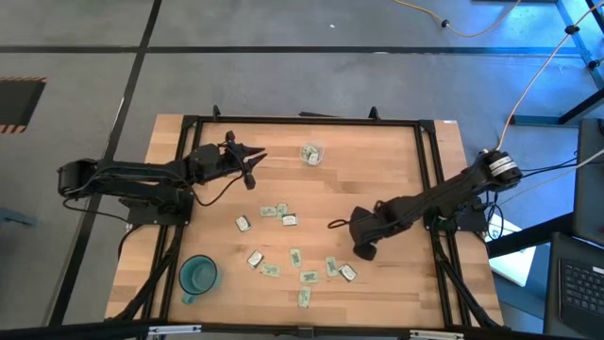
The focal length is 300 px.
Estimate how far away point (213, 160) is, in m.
0.773
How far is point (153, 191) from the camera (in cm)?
88.5
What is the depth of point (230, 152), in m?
0.831
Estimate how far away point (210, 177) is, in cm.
84.6
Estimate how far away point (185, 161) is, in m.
0.835
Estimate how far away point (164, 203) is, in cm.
90.4
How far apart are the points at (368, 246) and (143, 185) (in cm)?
67.0
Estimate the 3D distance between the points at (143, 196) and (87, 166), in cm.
16.6
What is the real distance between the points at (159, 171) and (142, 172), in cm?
3.9
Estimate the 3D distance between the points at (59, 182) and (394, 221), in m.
0.797
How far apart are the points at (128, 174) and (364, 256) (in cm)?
65.8
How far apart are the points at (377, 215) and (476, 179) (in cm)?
23.9
